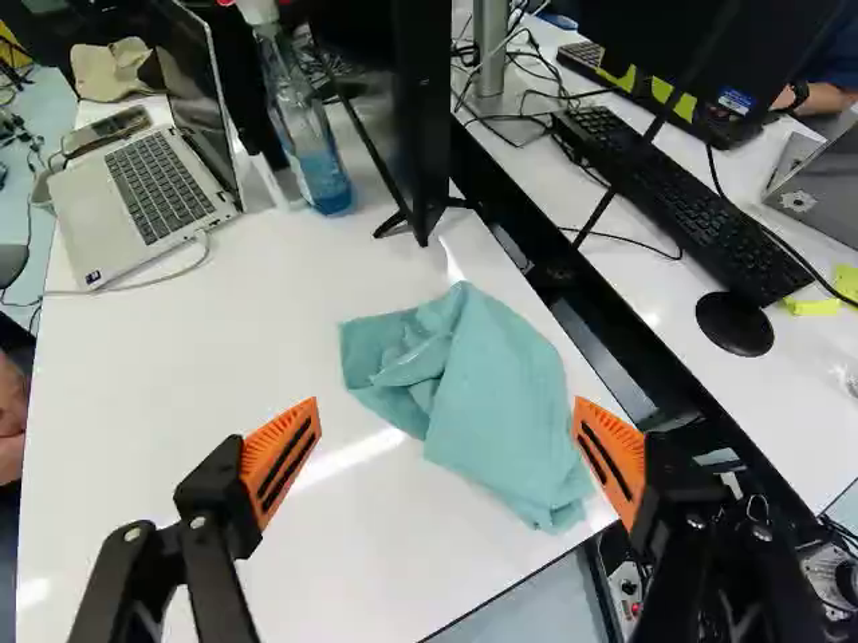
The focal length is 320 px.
The open laptop is placed, relative to the keyboard at (x=677, y=201), to the left in this shot.
Vertical direction in the photo, the blue-green towel at (x=499, y=403) to the keyboard at (x=677, y=201): up.
For the blue-green towel at (x=499, y=403) to get to the open laptop, it must be dragged across the image to the left.
the depth move for the blue-green towel at (x=499, y=403) to reach the open laptop, relative to the camera, is farther
Vertical direction in the photo, the open laptop to the blue-green towel at (x=499, y=403): down.
